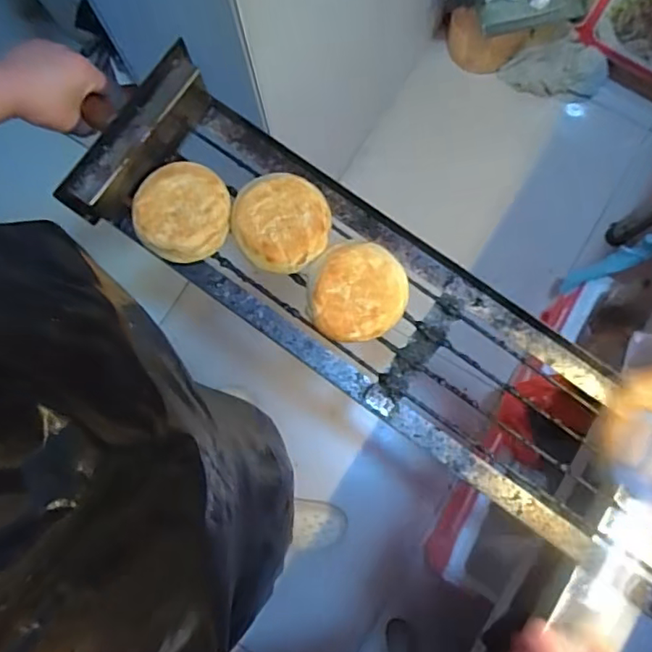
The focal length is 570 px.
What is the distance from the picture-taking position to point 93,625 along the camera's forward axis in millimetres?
233

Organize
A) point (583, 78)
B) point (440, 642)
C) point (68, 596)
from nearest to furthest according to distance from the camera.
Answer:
point (68, 596), point (440, 642), point (583, 78)

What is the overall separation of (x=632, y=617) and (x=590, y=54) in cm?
142.5

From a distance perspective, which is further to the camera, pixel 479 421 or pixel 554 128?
pixel 554 128

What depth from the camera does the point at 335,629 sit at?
1356 mm

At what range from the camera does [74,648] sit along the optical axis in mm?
222

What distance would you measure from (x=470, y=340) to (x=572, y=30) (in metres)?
1.269

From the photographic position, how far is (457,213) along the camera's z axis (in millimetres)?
1670

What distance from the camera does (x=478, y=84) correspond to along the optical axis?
1587 mm

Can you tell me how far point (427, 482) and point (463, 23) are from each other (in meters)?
1.132

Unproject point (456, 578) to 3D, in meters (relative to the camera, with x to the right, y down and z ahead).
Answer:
(0.248, 0.481, 1.079)

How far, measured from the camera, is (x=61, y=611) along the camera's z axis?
22.1 centimetres

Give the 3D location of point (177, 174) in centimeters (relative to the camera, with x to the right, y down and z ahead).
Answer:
(-15.1, -15.4, 57.4)

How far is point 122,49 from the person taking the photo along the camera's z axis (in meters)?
1.020

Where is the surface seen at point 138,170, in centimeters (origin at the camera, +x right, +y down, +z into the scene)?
(-19.1, -15.8, 57.5)

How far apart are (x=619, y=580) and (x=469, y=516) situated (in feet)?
1.934

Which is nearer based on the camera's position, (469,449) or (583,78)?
(469,449)

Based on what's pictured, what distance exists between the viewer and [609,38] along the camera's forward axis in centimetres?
145.3

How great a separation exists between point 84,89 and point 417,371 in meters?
0.436

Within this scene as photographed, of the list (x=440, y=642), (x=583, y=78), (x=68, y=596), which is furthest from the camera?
(x=583, y=78)

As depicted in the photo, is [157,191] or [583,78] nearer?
[157,191]

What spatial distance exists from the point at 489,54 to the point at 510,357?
1222mm

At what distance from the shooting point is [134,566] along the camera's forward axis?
0.262 meters
